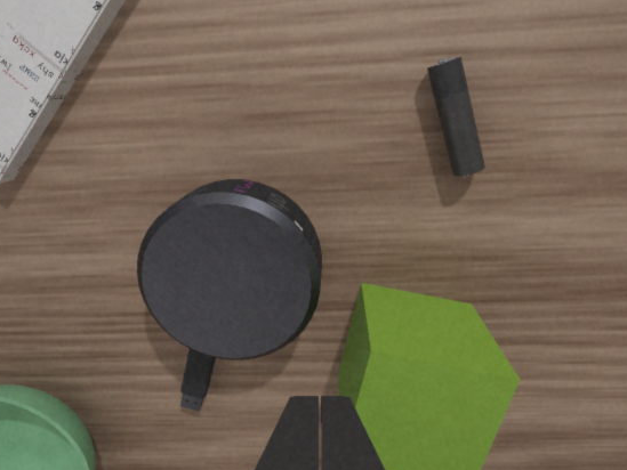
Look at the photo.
The image puts the bowl at (16, 446) at a depth of twenty-seven centimetres.
The estimated depth of the surface at (5, 48) from the camera is eighteen centimetres.
Of the block at (425, 383) and the plug at (197, 380), the shallower in depth is the block.
In terms of distance to the camera, between the battery at (456, 116) and the surface at (551, 462) the larger belongs to the surface at (551, 462).
The z-distance from the camera to the can at (232, 269) is eighteen centimetres.
Along the camera's viewing axis, the surface at (183, 317) is nineteen centimetres out.
